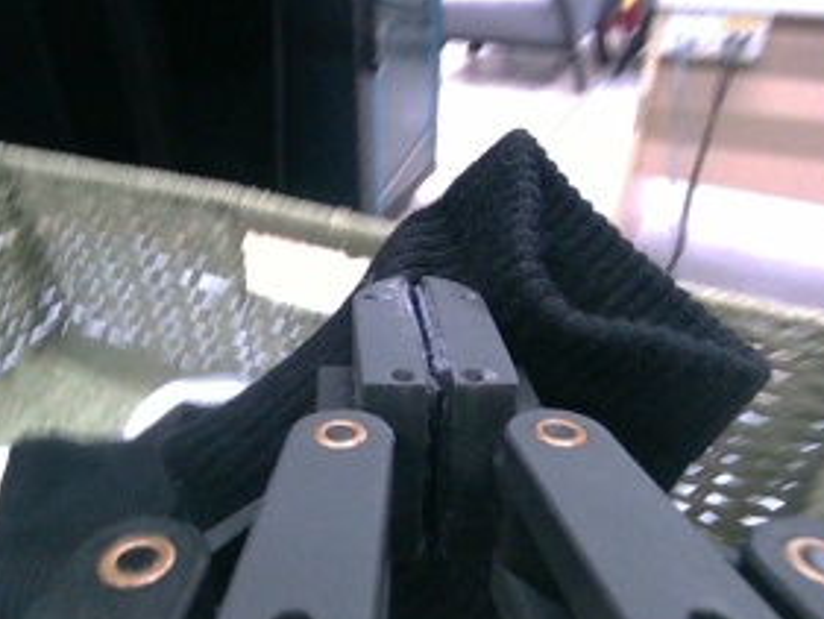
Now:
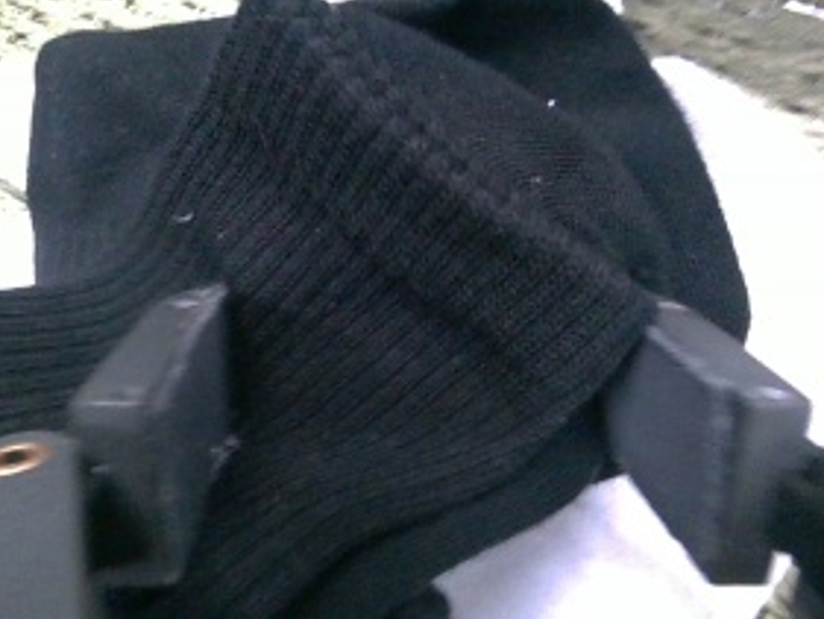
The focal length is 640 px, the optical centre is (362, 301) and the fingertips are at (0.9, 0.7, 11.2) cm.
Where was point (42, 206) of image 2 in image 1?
[5, 507]
